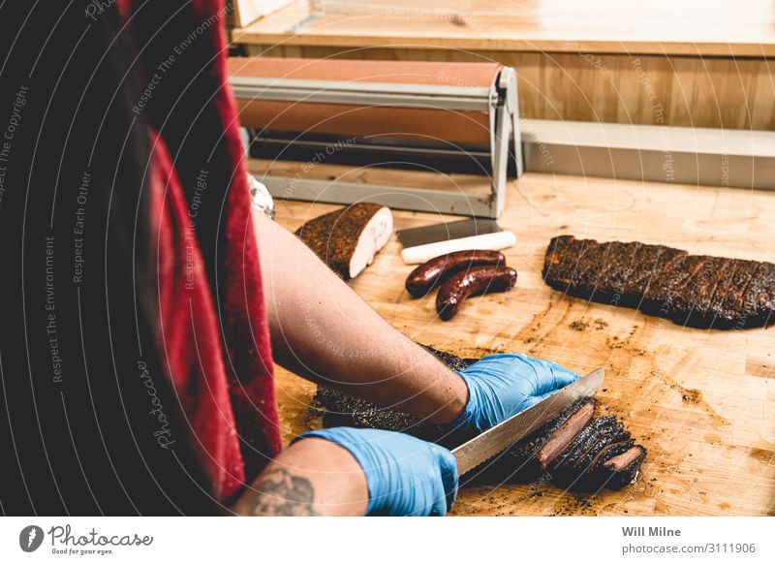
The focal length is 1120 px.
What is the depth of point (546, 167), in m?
1.64
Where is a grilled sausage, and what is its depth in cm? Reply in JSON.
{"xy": [448, 268], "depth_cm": 138.3}
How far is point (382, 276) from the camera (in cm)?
143.9
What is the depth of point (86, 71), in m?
0.80
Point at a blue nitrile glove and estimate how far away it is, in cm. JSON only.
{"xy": [400, 470], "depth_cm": 97.2}
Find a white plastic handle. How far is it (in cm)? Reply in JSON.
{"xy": [458, 246], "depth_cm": 145.1}
